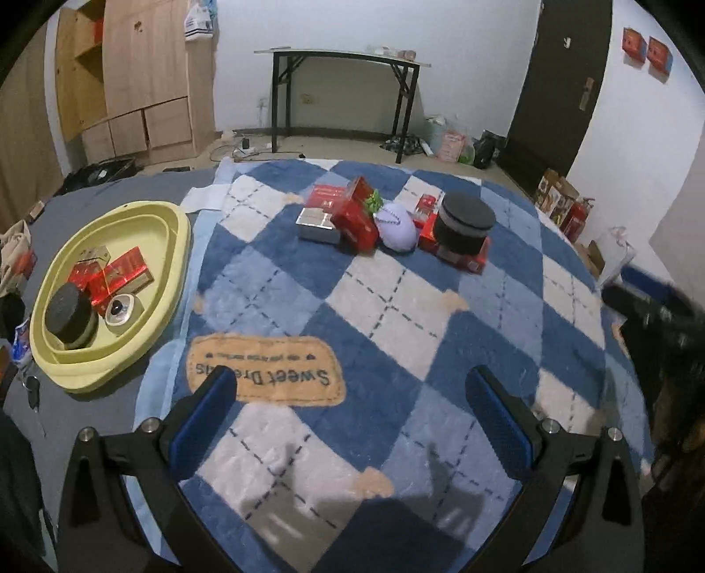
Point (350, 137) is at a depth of 1.768 m.
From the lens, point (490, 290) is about 0.304 m away.
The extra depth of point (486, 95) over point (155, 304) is 1.261 m.
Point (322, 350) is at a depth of 0.236 m.
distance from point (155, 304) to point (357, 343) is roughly 0.201 m
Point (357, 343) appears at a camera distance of 0.245 m.
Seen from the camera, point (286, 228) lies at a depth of 0.327 m.
